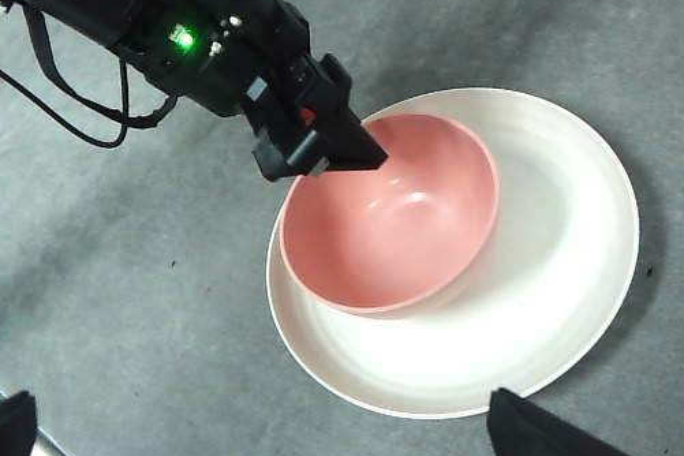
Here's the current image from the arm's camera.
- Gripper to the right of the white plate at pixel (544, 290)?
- no
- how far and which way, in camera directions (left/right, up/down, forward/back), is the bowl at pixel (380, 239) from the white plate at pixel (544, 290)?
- left by 7.4 cm, up by 2.9 cm and forward by 5.7 cm
